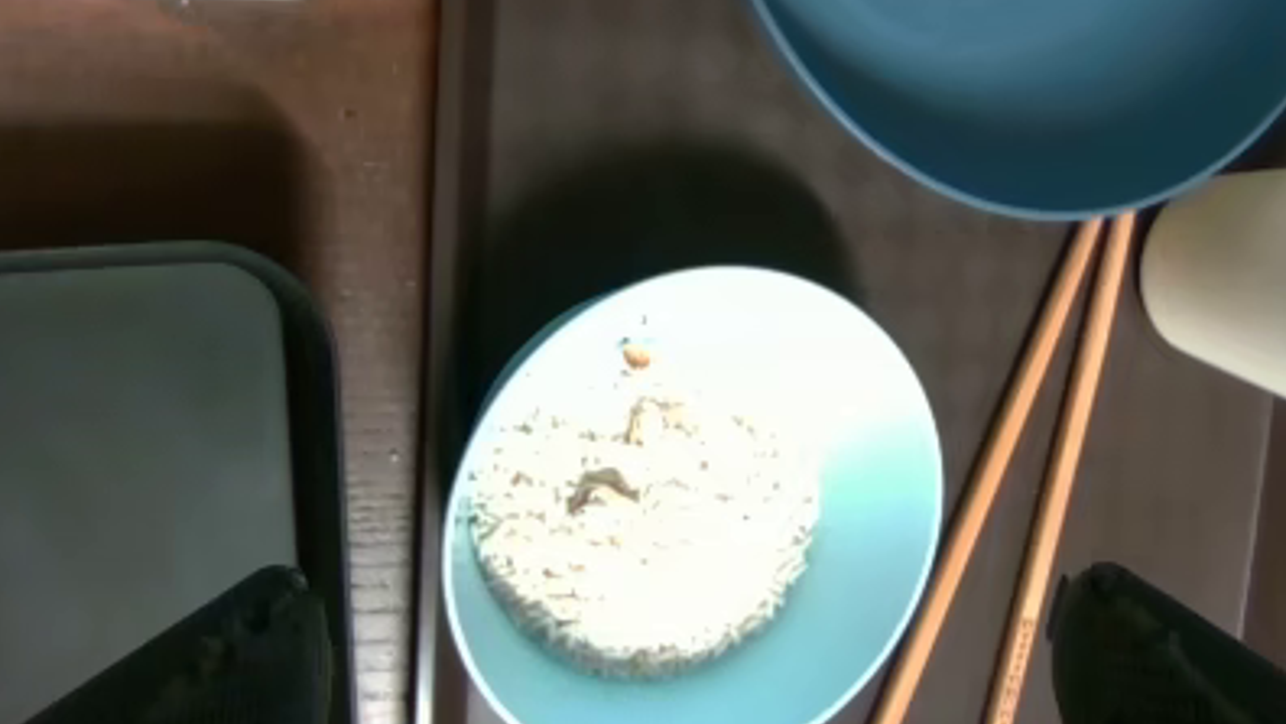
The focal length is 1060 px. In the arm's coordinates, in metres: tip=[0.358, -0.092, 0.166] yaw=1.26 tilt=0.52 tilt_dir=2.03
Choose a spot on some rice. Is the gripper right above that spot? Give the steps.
Rice: pixel (644, 504)
Where the gripper would land: (410, 318)
Gap right in the picture ≈ 0.056 m
Gap up in the picture ≈ -0.049 m
Picture right, in the arm's axes = (cos(yaw), sin(yaw)) = (cos(1.26), sin(1.26)) = (0.306, 0.952)
Picture up, in the arm's axes = (-sin(yaw), cos(yaw)) = (-0.952, 0.306)
Move = gap right × picture right + gap up × picture up = 0.056 × (0.306, 0.952) + (-0.049) × (-0.952, 0.306) = (0.064, 0.038) m
Target = tip + move = (0.358, -0.092) + (0.064, 0.038) = (0.422, -0.054) m
Distance to move = √(0.064² + 0.038²) = 0.074 m
Lined up (within 0.02 m)? 0.074 ≥ 0.02, so no
